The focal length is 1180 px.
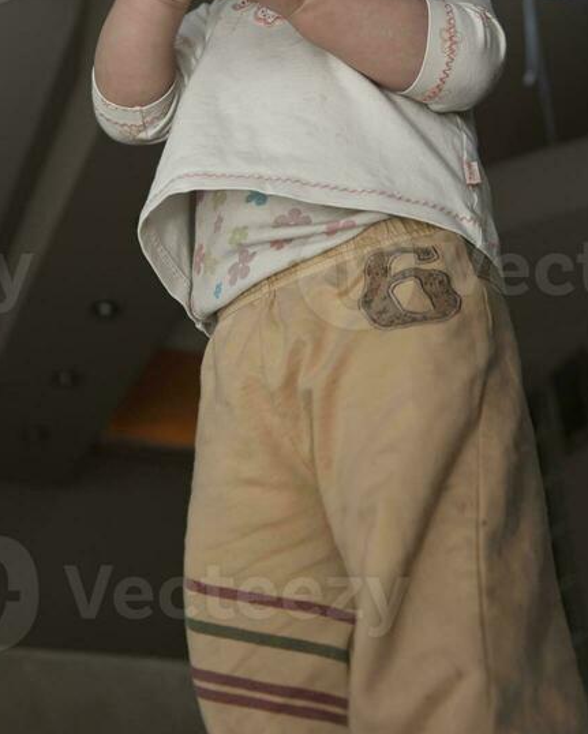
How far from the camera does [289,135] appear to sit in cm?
88

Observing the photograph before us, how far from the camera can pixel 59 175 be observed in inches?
116

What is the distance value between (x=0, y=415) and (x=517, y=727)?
3602mm

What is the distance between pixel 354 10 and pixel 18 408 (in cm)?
339

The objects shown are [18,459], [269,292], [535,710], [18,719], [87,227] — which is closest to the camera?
[535,710]

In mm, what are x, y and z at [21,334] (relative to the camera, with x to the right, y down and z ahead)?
(-807, -97, 3508)

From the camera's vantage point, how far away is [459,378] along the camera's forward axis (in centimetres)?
78

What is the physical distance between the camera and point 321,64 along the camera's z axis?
3.00 ft

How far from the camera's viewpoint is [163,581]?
15.7 ft

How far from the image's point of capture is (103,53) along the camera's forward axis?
957mm

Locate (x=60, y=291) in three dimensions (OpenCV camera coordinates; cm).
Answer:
(-64, -21, 325)

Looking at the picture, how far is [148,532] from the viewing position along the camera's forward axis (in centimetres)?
487

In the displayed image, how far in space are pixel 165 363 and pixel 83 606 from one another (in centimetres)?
100

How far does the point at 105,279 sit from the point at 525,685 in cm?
258

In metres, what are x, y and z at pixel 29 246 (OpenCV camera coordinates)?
(-0.73, -0.33, 3.25)

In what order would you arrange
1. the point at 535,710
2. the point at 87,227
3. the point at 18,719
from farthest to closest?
the point at 87,227 > the point at 18,719 > the point at 535,710

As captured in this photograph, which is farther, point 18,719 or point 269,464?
point 18,719

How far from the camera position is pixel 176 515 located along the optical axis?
4.94 metres

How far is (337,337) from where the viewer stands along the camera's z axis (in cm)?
81

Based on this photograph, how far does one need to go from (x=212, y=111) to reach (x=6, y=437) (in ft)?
11.6

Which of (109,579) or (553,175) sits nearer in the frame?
(553,175)

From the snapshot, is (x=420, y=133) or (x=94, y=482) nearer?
(x=420, y=133)

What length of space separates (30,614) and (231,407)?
3773mm
